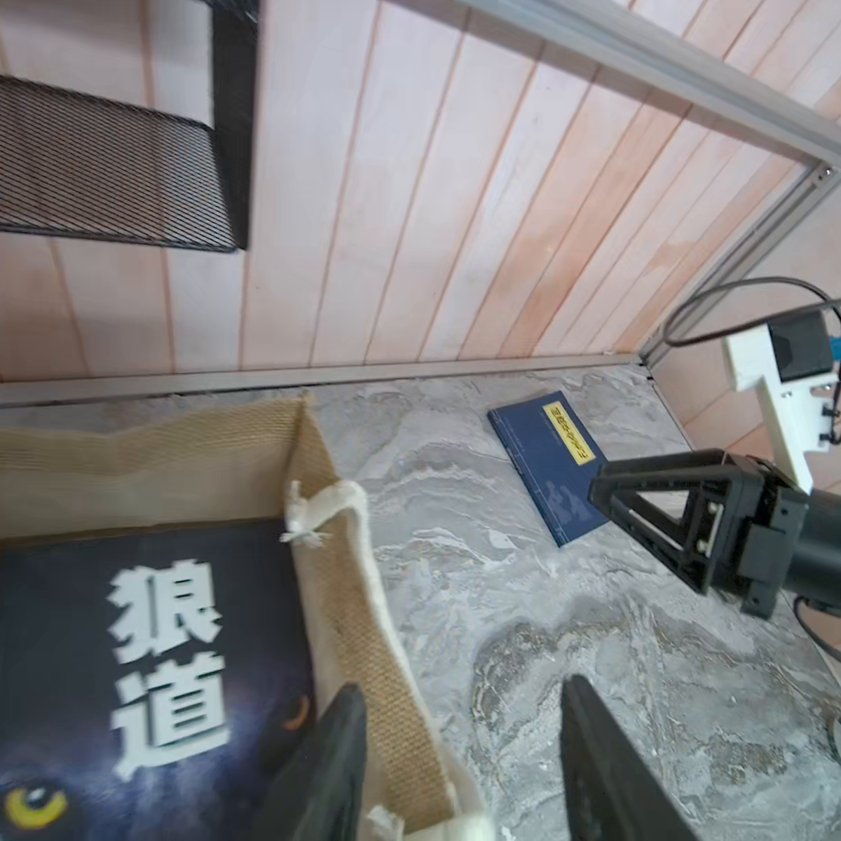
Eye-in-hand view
Q1. Along the approach axis, how far is the dark book ahead of the jaws? Tell me briefly.
A1. 9.1 centimetres.

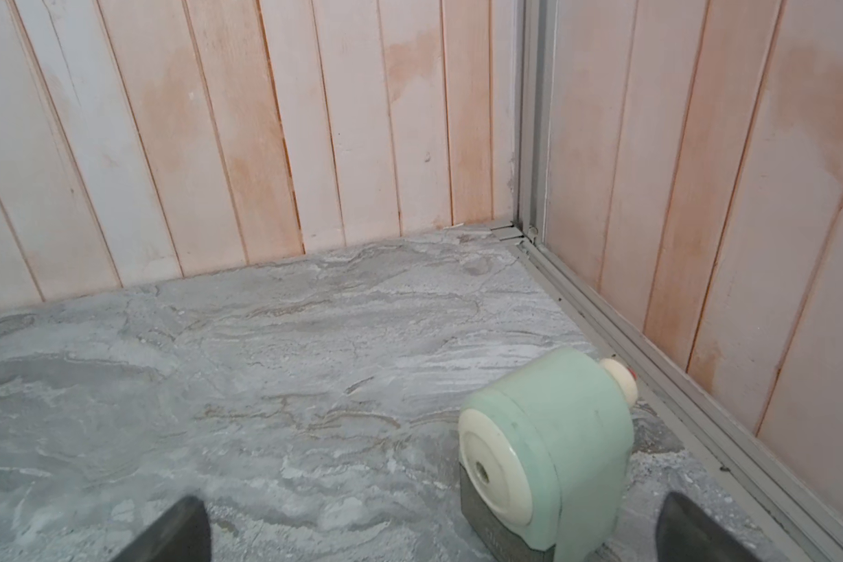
Q2. Along the approach axis, how far is the mint-green pencil sharpener ahead of the jaws? Tell me briefly.
A2. 6.4 centimetres.

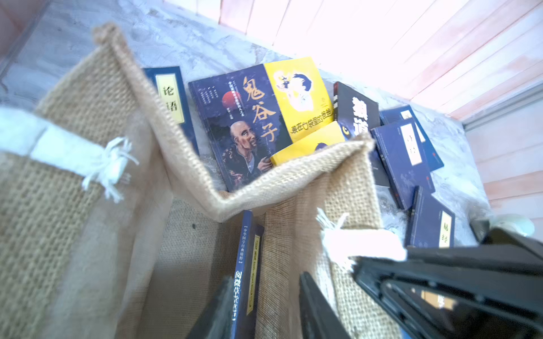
Q3. Along the approach axis, how far is the standing navy book at <245, 264> ahead of the jaws? Tell me briefly.
A3. 5.0 centimetres.

